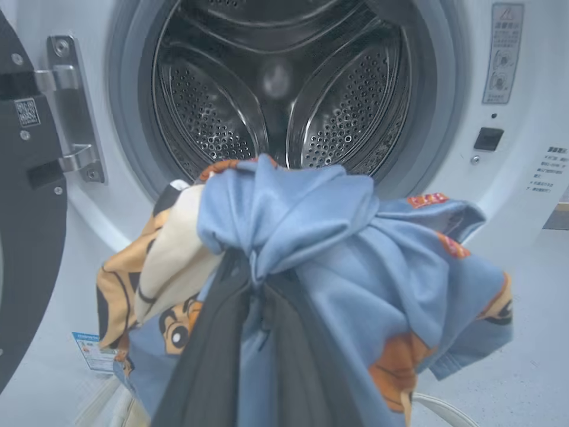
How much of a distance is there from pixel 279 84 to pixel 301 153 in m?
0.15

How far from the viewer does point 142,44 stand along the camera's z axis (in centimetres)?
23.3

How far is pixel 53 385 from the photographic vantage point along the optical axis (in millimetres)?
491

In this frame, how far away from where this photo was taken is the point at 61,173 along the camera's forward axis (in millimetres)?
253

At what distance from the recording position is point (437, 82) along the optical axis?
258mm

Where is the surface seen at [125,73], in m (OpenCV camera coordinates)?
(-0.140, -0.124, 0.244)

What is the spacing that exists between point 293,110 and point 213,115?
0.17 meters

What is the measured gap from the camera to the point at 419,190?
320 millimetres

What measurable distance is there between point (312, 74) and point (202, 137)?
0.850 ft

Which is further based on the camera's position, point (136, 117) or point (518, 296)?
point (518, 296)

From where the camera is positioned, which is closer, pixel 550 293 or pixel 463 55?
pixel 463 55

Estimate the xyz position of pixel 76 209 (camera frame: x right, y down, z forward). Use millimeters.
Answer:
(-228, -5, 303)

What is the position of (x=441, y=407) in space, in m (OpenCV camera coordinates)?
(0.190, 0.234, 0.365)

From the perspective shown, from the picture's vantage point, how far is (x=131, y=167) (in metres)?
0.30

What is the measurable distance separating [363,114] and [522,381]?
24.79 inches

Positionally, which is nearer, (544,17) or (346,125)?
(544,17)

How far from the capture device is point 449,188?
319 mm

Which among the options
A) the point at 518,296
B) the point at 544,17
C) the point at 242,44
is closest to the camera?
the point at 544,17

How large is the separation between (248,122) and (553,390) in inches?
32.48

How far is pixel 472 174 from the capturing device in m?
0.31

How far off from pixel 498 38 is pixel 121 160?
358 millimetres

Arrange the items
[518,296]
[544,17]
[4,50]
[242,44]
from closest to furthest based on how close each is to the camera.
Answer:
[4,50] → [544,17] → [242,44] → [518,296]

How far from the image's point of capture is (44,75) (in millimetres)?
220
